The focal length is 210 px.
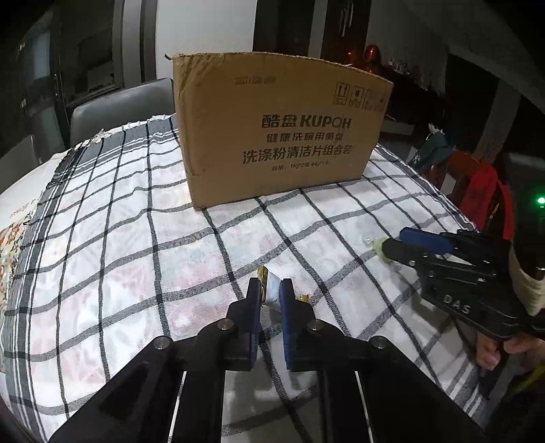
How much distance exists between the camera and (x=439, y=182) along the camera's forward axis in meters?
0.439

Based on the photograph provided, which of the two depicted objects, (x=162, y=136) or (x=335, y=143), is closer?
(x=335, y=143)

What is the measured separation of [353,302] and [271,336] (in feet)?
0.233

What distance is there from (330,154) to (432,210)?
195mm

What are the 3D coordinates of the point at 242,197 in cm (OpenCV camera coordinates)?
(-2.9, -3.6, 21.7)

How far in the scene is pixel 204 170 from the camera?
0.173 metres

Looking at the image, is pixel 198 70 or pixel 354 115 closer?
pixel 198 70

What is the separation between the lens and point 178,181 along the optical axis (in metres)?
0.242

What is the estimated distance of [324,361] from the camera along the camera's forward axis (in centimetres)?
5.9

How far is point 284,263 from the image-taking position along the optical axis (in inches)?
6.80

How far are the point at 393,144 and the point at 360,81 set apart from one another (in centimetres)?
309.8

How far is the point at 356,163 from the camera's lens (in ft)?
0.809

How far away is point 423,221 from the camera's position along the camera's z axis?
9.11 inches

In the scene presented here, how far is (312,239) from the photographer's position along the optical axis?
0.637ft

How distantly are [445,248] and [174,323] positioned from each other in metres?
0.232

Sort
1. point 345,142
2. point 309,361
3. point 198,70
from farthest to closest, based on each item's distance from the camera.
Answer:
point 345,142 → point 198,70 → point 309,361

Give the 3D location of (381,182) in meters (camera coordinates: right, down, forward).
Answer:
(0.172, -0.077, 0.285)

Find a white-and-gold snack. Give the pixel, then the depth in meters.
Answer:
[272, 290], 0.114 meters
